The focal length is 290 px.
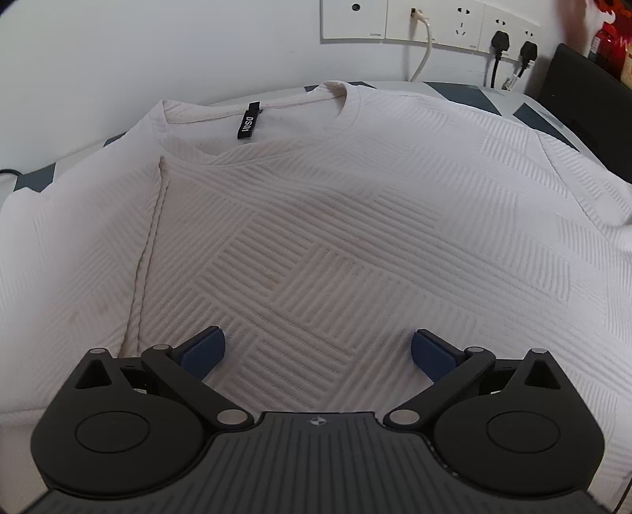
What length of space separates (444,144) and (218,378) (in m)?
0.264

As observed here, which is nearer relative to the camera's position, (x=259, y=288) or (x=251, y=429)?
(x=251, y=429)

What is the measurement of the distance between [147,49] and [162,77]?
0.144ft

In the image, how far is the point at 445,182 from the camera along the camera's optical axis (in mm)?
212

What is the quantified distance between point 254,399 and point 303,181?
6.00 inches

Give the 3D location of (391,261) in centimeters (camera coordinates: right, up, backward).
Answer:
(4.5, 0.1, -17.4)

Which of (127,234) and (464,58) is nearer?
(127,234)

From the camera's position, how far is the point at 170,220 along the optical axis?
19.5cm

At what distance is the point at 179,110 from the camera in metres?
0.284

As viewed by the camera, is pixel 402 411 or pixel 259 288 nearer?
pixel 402 411

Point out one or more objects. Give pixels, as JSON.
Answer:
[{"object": "white cable", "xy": [425, 55]}]

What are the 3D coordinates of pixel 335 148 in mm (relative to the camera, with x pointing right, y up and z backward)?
(16, 97, -237)

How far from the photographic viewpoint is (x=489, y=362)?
0.081m

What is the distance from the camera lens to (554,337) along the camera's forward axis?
142 millimetres

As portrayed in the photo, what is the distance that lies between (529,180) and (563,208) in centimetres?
4.7

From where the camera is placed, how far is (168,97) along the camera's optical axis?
0.280 metres

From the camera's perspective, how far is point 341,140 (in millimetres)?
245

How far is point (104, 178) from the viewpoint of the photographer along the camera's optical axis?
0.730 feet
